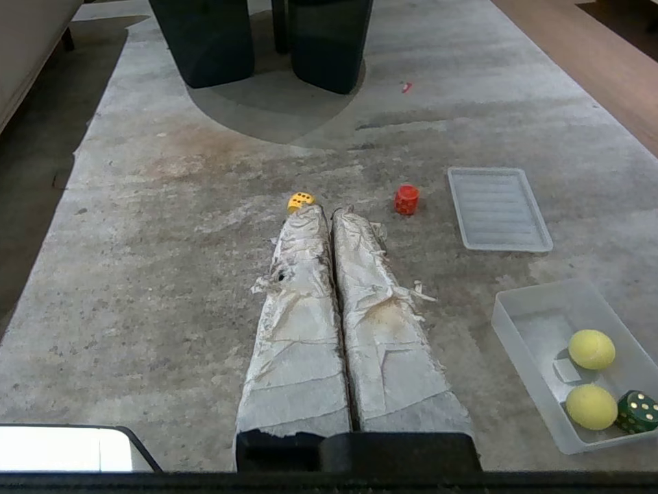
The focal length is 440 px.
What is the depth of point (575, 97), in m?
1.308
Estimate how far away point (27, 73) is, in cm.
123.6
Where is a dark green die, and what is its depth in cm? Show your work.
Pixel: (640, 411)
Edge pixels: (640, 391), (640, 432)
Size in pixels = 432 - 391 = 41 px
True size ~ 5.9 cm
Depth = focal length * true size / size in pixels = 440 * 5.9 / 41 = 63.3 cm
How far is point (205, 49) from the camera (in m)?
1.362
